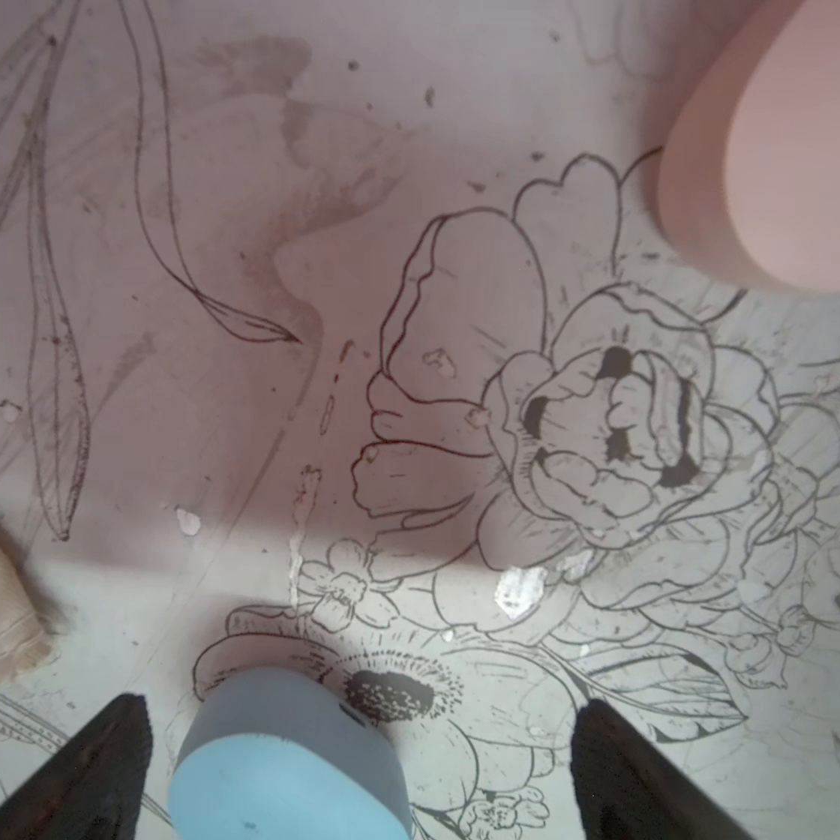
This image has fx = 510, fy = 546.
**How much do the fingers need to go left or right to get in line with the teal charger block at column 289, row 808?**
Left 0.6 in.

